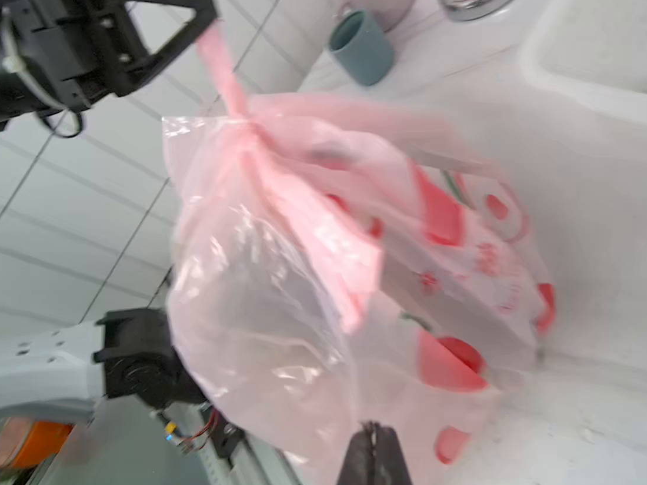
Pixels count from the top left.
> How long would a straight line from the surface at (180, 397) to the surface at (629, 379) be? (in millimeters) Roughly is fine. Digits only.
454
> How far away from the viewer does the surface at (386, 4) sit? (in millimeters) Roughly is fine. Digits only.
574
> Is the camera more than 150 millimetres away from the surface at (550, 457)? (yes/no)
Yes
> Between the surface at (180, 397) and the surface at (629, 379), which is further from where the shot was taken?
surface at (180, 397)
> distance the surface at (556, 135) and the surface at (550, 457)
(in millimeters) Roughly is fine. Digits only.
253
